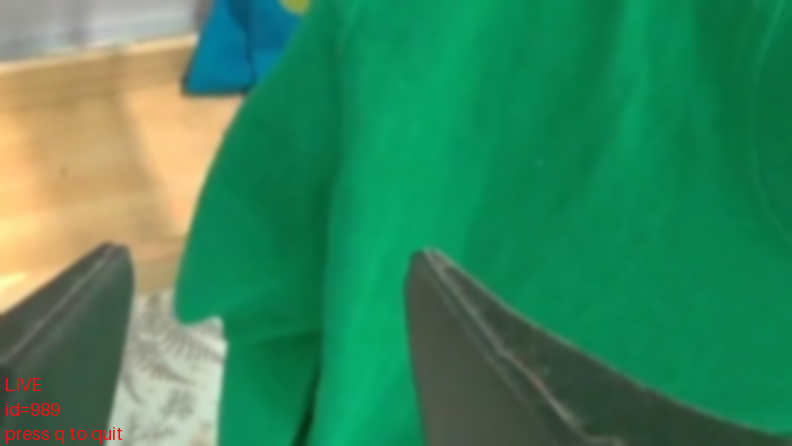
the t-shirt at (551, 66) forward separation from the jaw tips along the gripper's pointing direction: 9.0 centimeters.
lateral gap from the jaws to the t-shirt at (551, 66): Right 8.2 centimeters.
